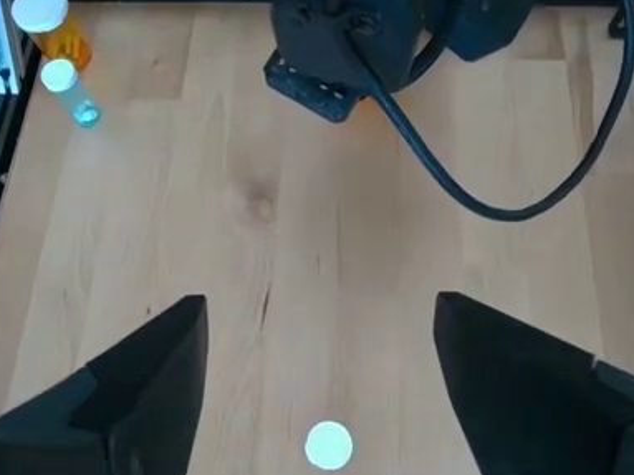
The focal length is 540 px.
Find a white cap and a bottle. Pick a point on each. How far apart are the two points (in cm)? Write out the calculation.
White cap: at (42, 5), depth ~ 43.5 cm
Bottle: at (60, 81), depth ~ 41.6 cm
Difference across the image ~ 7.2 cm
Depth difference = 43.5 - 41.6 = 1.9 cm
Total distance = sqrt(difference across the image**2 + depth difference**2) = sqrt(7.2**2 + 1.9**2) = 7.4 cm
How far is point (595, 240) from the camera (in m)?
0.40
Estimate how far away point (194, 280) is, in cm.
41.4
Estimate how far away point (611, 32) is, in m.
0.46
